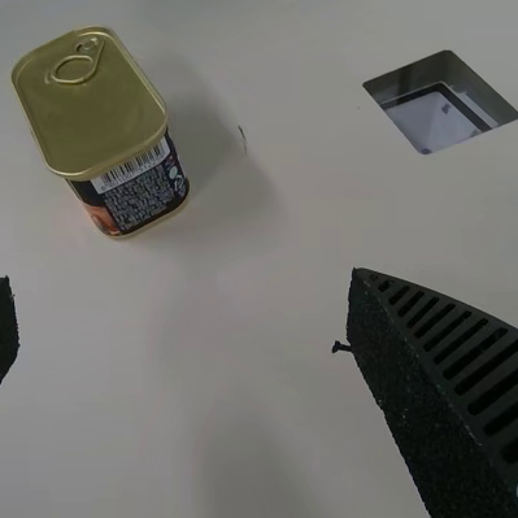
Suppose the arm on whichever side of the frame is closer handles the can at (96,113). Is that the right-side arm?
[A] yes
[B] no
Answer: [B]
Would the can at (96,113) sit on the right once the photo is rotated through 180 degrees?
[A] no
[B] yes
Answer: [B]
